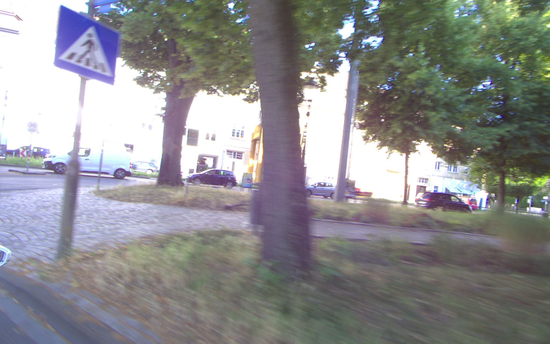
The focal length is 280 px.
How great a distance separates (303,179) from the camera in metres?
3.03

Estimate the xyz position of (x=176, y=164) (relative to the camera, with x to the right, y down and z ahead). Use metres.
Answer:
(-3.89, -0.55, 11.01)

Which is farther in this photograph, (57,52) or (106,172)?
(106,172)

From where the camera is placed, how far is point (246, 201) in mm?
9379

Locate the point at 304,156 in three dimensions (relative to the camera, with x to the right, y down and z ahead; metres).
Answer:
(0.31, -0.25, 3.08)

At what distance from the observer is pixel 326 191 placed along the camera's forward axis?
2598 cm

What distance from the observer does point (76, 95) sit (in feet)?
106

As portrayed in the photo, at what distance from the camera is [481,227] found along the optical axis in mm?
8568

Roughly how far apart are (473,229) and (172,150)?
34.8ft

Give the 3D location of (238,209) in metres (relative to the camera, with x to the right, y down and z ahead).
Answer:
(-1.11, 0.84, 8.27)

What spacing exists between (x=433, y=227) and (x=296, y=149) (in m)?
6.84

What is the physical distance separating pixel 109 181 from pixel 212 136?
28.3 meters

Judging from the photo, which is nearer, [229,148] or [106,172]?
[106,172]

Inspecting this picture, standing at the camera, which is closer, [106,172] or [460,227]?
[460,227]

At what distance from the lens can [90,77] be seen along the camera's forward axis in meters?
3.68

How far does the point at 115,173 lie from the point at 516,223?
20.7 metres

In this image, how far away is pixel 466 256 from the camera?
4.51m

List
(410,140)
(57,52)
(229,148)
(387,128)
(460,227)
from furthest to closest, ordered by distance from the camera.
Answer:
(229,148), (387,128), (410,140), (460,227), (57,52)

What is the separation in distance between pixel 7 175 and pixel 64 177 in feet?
9.28

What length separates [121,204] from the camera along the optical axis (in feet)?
24.9

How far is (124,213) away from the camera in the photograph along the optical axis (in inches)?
258

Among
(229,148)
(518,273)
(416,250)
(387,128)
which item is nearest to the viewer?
(518,273)

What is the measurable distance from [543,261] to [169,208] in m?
7.53
